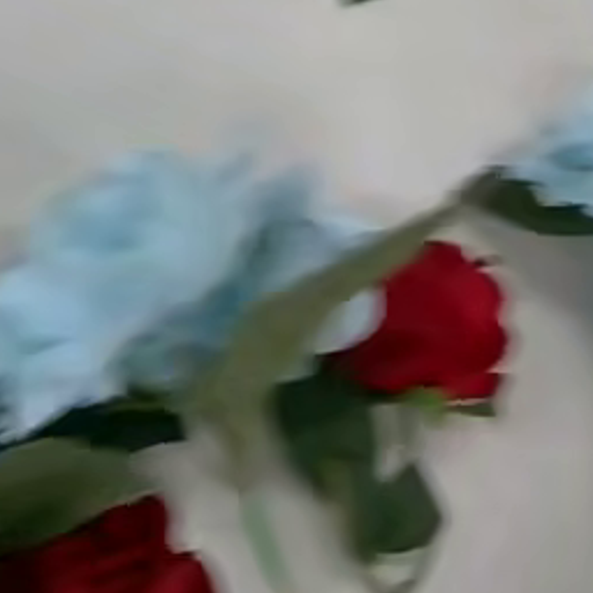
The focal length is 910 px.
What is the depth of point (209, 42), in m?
0.398
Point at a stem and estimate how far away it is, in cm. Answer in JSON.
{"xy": [255, 520], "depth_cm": 35.6}
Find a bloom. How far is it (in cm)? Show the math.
Location: (443, 318)
Opposite edges: (406, 389), (486, 266)
Size in the image = √((486 - 406)² + (389 - 266)²) = 147 px
True size ≈ 5.9 cm
Distance = focal length × true size / size in the image = 910 × 5.9 / 147 = 36.5 cm
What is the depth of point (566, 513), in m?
0.452
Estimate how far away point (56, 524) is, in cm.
27.5
